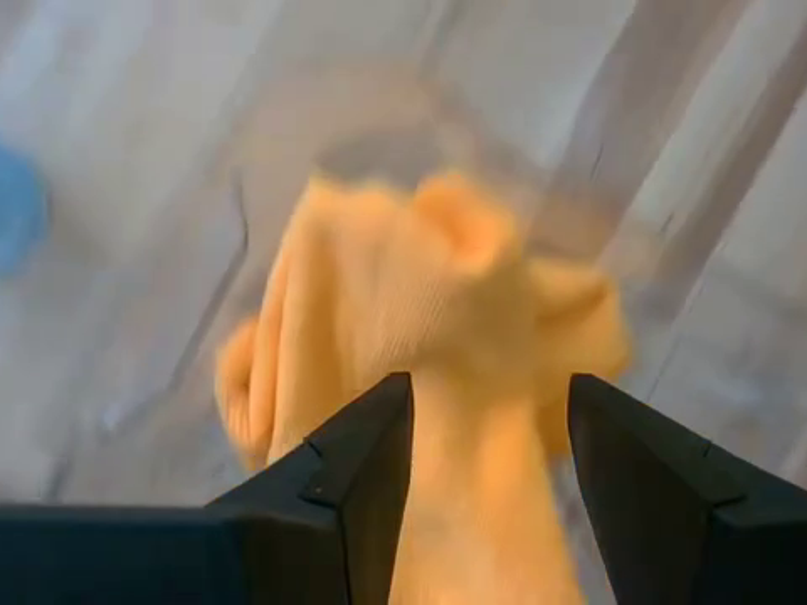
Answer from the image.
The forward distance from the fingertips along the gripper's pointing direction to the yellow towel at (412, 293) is 6.4 cm.
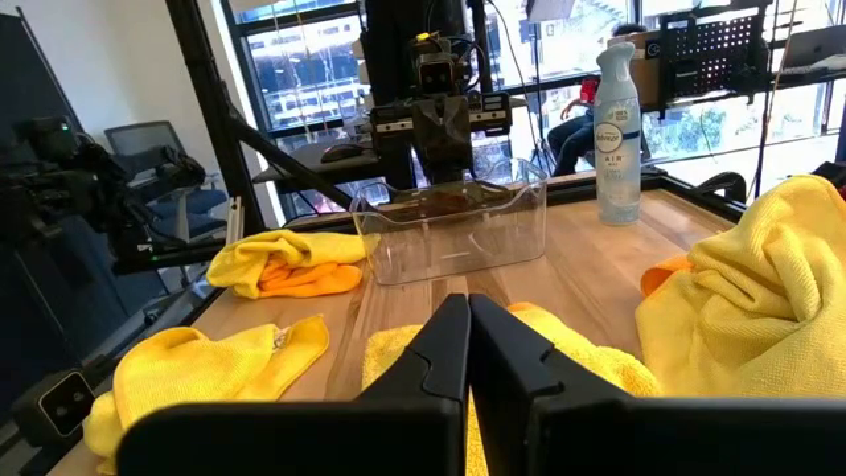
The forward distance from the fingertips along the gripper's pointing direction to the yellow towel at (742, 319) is 17.3 cm.
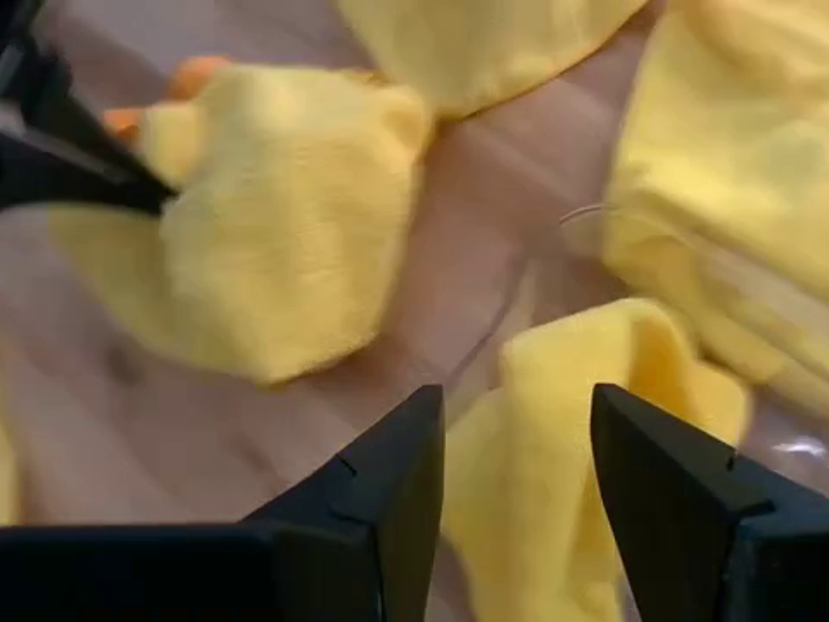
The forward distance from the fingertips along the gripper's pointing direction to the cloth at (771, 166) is 16.4 cm.
